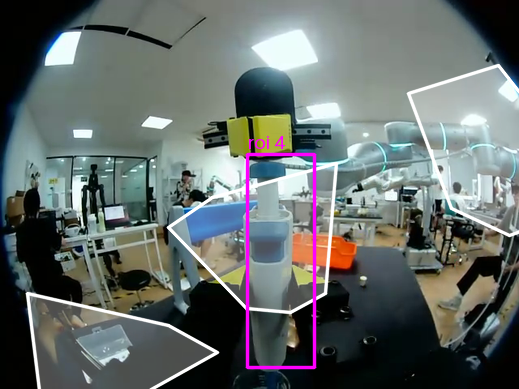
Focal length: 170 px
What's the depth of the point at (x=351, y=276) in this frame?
I'd estimate 52 centimeters.

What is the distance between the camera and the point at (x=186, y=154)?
It's 468 centimeters away.

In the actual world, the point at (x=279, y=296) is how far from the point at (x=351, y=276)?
Approximately 55 centimeters.

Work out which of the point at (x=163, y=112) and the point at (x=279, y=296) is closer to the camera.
The point at (x=279, y=296) is closer to the camera.

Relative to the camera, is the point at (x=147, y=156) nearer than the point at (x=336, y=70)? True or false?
false

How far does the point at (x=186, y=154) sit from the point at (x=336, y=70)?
Somewhere around 454 centimeters.

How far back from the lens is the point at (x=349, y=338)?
The depth is 24 centimeters.

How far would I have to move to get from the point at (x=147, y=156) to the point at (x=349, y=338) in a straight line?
Just about 636 centimeters.

